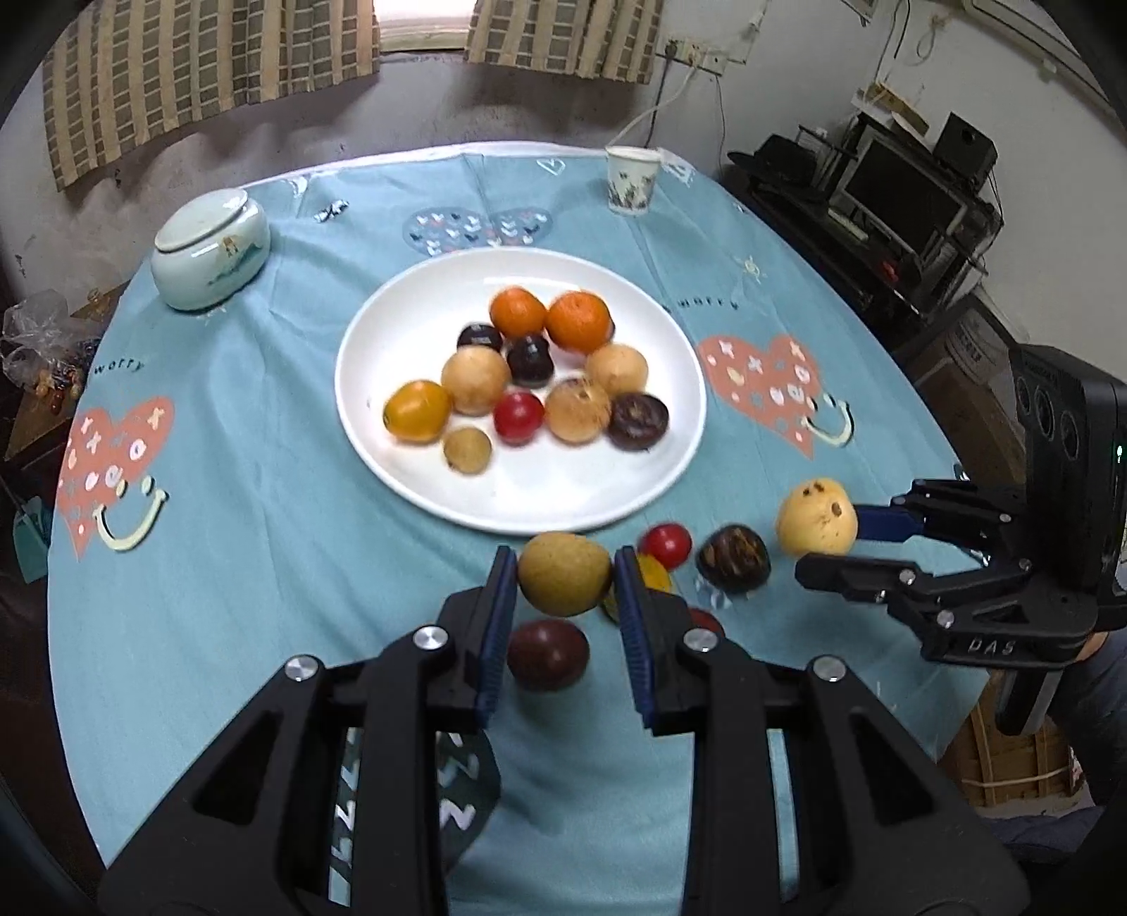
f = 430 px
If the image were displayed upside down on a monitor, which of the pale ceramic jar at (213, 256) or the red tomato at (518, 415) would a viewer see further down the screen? The pale ceramic jar.
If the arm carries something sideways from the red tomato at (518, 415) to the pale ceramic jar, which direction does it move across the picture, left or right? Left.
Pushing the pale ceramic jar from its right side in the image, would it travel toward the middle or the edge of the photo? The edge.
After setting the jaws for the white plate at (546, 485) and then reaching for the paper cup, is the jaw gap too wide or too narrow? Too wide.
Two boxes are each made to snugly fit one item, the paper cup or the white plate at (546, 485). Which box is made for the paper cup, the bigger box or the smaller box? The smaller box.
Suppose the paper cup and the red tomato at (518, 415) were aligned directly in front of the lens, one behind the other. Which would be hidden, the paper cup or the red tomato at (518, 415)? The paper cup.
